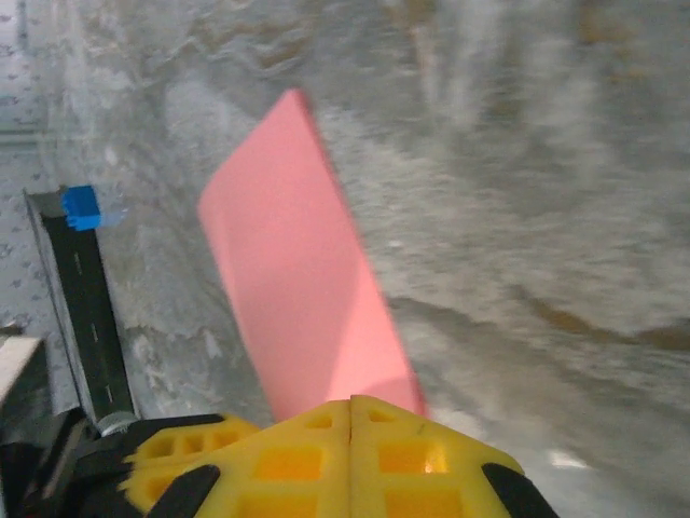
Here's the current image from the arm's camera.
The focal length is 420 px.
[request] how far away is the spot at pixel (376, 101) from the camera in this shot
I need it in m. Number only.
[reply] 0.099
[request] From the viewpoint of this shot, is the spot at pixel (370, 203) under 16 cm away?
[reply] Yes
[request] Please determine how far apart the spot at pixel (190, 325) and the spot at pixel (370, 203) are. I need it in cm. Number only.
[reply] 18.5
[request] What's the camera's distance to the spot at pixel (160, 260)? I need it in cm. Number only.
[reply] 27.2
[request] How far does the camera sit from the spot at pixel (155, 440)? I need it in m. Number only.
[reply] 0.168
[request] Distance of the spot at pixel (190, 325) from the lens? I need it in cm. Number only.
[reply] 25.4
